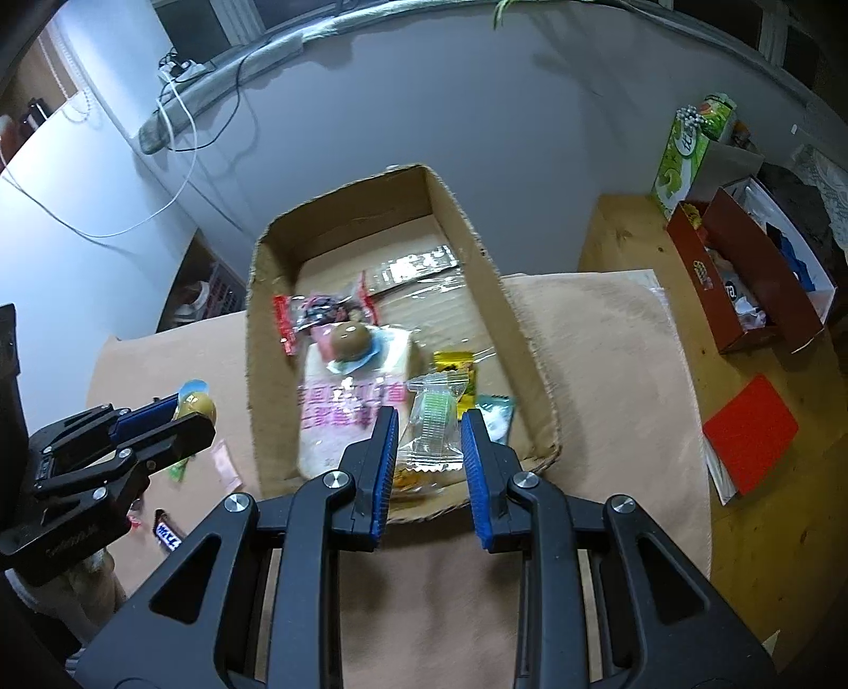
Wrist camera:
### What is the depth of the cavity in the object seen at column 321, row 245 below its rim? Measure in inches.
2.3

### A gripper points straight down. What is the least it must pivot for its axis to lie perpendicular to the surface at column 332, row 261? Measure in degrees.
3

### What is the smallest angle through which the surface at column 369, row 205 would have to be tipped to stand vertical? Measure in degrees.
7

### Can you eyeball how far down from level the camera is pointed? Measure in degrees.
64

